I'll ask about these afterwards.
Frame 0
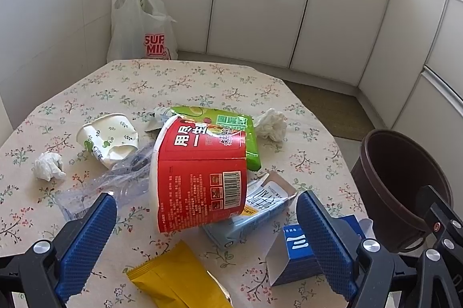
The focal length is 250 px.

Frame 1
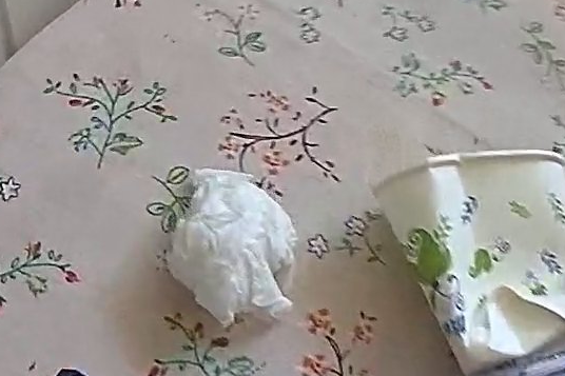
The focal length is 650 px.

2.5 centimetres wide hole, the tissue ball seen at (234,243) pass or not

No

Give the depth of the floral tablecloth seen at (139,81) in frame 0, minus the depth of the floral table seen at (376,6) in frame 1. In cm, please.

20.0 centimetres

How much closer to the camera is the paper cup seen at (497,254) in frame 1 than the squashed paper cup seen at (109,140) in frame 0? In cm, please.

8.3 centimetres

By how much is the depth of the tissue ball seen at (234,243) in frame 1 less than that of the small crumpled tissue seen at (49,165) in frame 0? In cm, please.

6.7 centimetres

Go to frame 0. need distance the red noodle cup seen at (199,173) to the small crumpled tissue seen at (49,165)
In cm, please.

Roughly 22.0 centimetres

